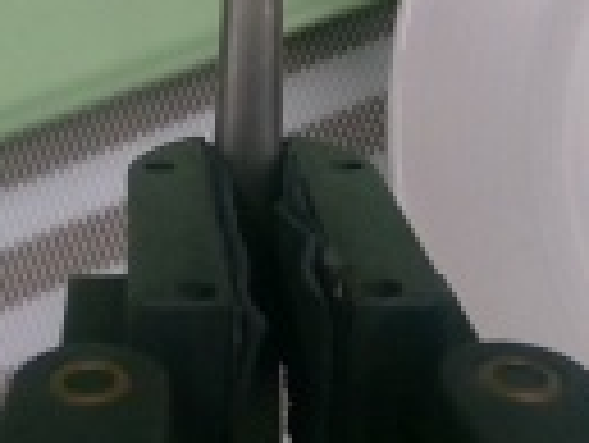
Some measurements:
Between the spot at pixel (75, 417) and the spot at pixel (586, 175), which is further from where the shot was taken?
The spot at pixel (586, 175)
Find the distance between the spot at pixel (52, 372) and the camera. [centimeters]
7.1 centimetres
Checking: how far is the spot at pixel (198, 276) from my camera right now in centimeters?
7.9 centimetres
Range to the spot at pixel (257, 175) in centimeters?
9.9 centimetres
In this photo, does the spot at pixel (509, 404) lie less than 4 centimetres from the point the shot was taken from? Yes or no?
No
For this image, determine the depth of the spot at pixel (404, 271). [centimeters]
8.2 centimetres
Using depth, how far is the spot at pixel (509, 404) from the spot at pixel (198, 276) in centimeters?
2.5 centimetres
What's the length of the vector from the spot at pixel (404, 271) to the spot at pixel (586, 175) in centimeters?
14.2 centimetres
